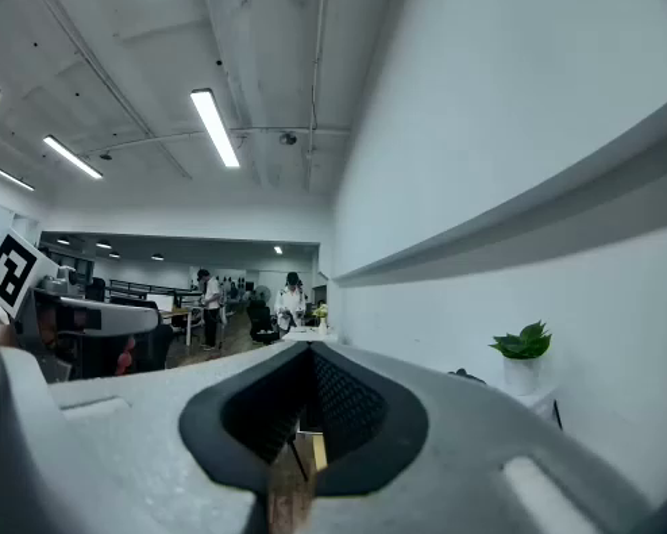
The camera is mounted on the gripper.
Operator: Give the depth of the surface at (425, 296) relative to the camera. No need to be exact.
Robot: 1.0 m
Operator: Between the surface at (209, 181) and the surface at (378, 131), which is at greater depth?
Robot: The surface at (209, 181)
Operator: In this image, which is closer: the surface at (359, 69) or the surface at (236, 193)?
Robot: The surface at (359, 69)
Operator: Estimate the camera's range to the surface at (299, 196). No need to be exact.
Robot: 3.5 m
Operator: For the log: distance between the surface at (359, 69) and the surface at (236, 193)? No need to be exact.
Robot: 2.9 m
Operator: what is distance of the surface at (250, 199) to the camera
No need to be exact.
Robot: 3.3 m
